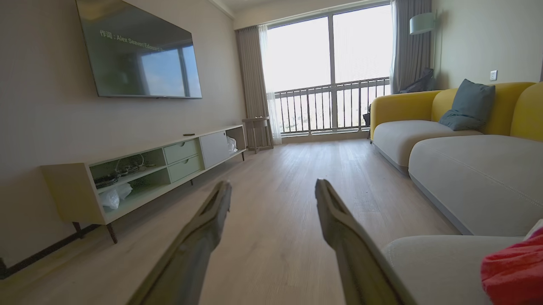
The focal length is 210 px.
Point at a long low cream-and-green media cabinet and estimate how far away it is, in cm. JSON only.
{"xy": [169, 164], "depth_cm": 155.5}
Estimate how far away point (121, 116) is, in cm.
154.1
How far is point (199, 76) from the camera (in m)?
2.460
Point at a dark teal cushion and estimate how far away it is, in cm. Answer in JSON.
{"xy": [469, 103], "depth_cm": 139.8}
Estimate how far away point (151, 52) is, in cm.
171.7
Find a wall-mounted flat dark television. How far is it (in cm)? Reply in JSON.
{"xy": [140, 51], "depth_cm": 161.7}
